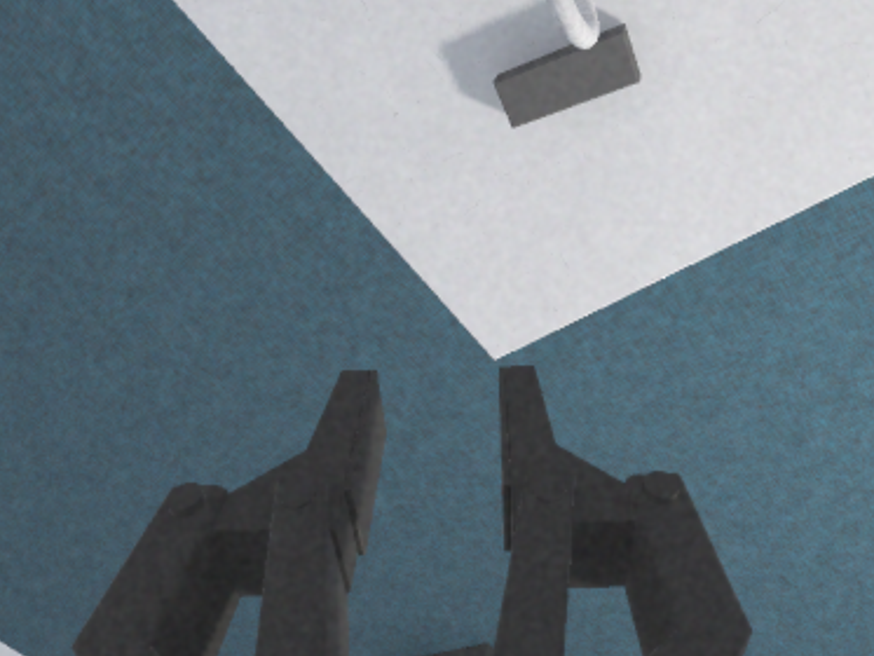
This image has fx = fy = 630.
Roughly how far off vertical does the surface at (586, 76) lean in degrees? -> Around 90°
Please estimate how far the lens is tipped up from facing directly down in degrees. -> Around 41°
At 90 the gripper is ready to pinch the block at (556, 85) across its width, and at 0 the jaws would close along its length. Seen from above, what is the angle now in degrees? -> Around 23°
